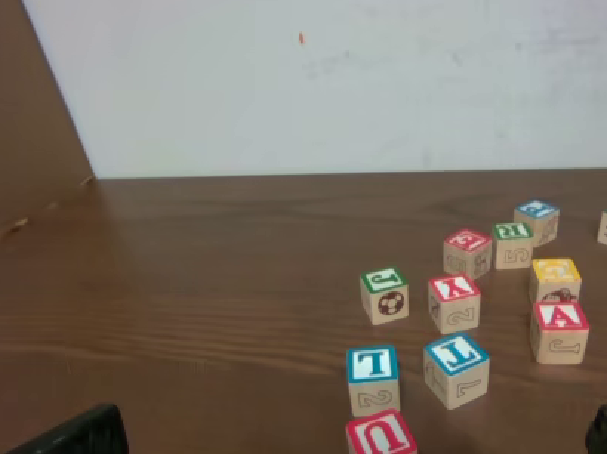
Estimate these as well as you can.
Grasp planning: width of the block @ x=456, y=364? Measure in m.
0.042 m

